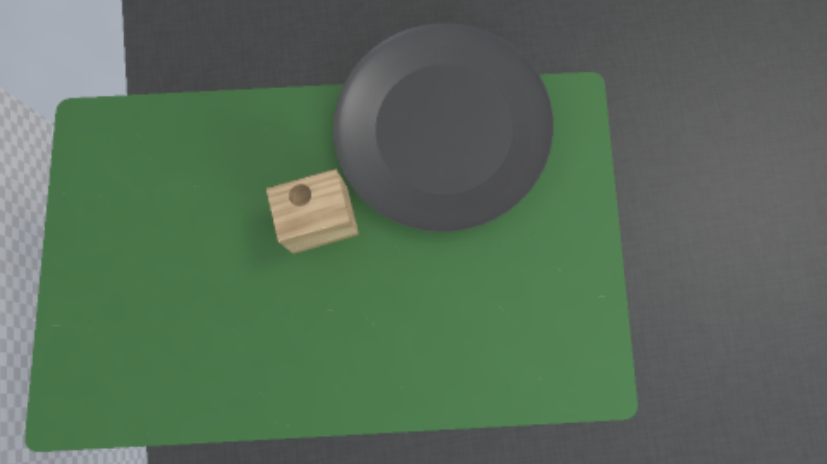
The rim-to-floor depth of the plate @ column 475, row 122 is 1.7 cm.
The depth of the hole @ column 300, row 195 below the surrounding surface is 2.2 cm.
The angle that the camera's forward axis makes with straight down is 12°.
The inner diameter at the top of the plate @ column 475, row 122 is 26.1 cm.
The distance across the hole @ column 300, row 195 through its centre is 2.5 cm.
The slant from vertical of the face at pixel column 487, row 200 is 73°.
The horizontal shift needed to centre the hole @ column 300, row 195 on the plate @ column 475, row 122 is 18.4 cm.
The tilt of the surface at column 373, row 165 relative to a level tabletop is 15°.
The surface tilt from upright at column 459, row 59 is 77°.
